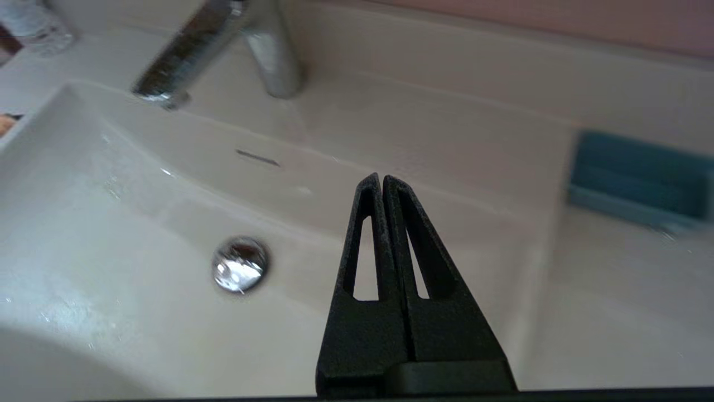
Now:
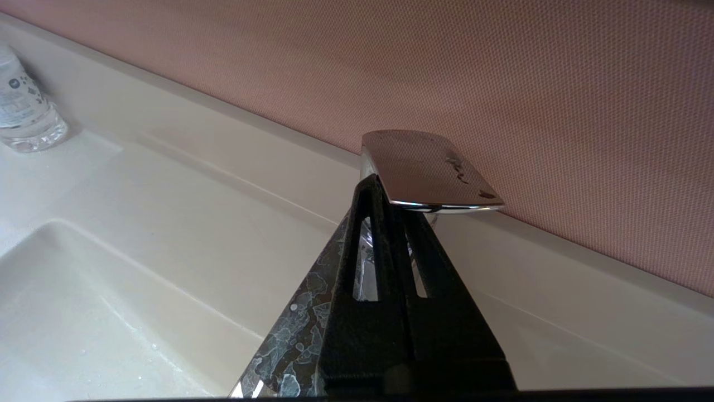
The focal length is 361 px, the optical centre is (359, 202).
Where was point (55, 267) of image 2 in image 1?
[84, 118]
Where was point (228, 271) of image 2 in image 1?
[189, 89]
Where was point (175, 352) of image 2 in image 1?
[173, 164]
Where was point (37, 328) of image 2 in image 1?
[83, 158]
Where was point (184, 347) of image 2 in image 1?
[176, 156]
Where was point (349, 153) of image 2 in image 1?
out of view
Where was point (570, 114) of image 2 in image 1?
out of view
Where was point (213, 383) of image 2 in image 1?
[199, 176]
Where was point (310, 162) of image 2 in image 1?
out of view
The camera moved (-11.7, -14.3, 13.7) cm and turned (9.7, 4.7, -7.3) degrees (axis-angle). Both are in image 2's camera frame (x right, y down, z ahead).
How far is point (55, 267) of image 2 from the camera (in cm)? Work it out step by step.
Same point in image 1: (84, 118)
Lens distortion: small
Without the rotation = (84, 118) rotated by (-9.7, -4.7, 7.3) degrees = (54, 140)
Disparity in y = 140 - 267 = -127 px
Pixels from centre = 140 - 202 = -62 px
Depth = (focal length * move down - pixels from centre * move ahead) / disparity = (361 * (-14.3) - (-62) * 13.7) / (-127) = (-5162.3 - (-849.4)) / (-127) = -4312.9 / (-127) = 34.0 cm
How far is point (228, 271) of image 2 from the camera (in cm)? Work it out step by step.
Same point in image 1: (189, 89)
Lens distortion: small
Without the rotation = (189, 89) rotated by (-9.7, -4.7, 7.3) degrees = (172, 128)
Disparity in y = 128 - 271 = -143 px
Pixels from centre = 128 - 202 = -74 px
Depth = (focal length * move down - pixels from centre * move ahead) / disparity = (361 * (-14.3) - (-74) * 13.7) / (-143) = (-5162.3 - (-1013.8)) / (-143) = -4148.5 / (-143) = 29.0 cm
